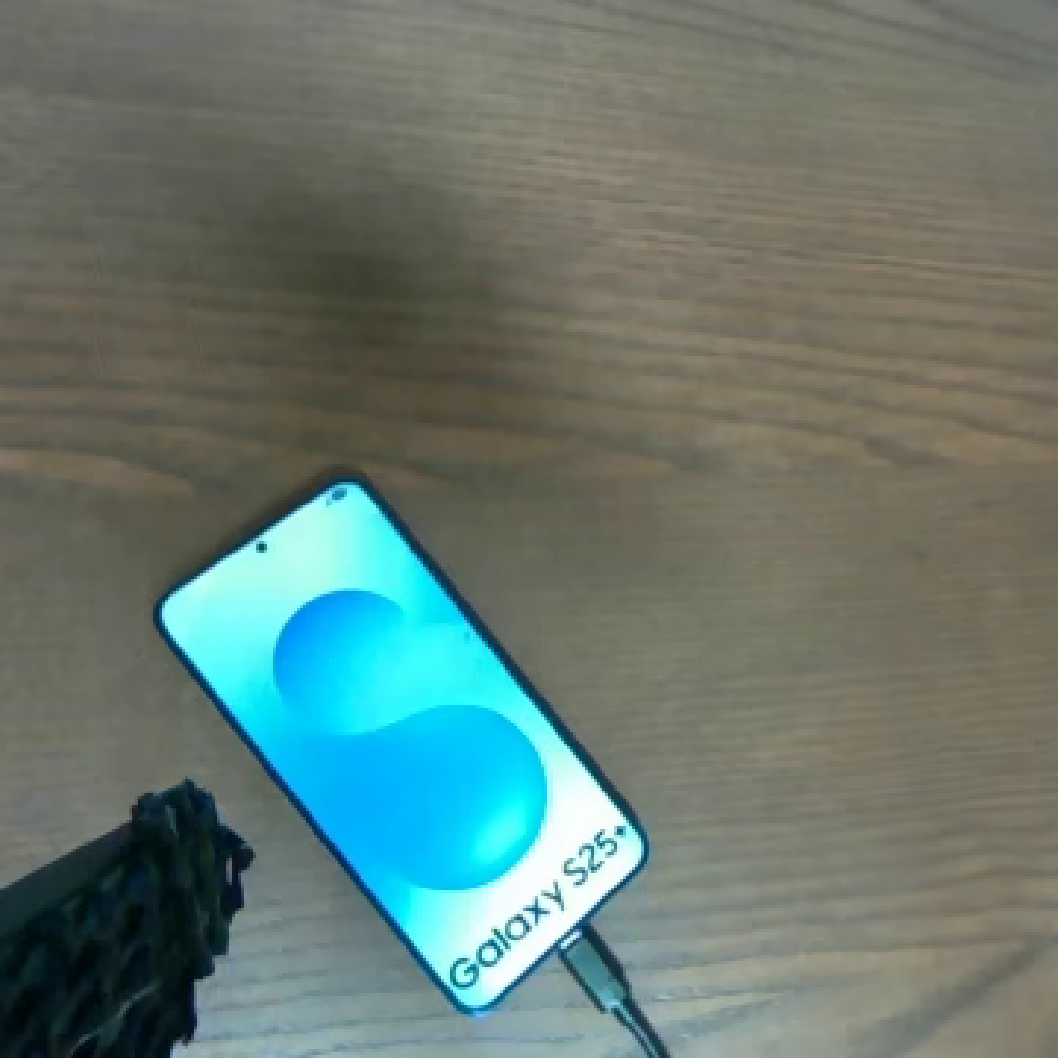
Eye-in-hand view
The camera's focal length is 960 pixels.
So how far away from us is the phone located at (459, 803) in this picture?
28.9 centimeters
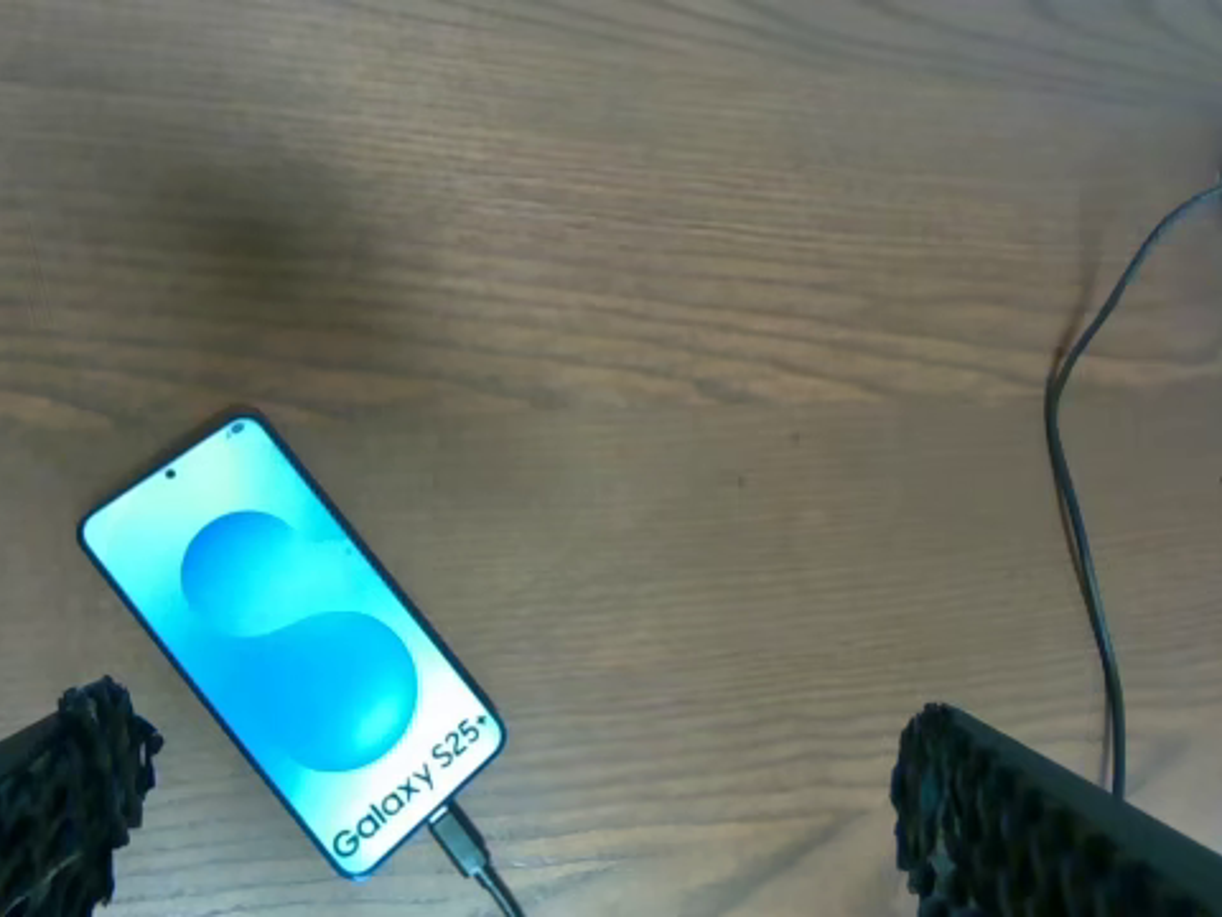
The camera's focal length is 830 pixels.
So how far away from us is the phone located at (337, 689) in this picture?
29.0 centimeters
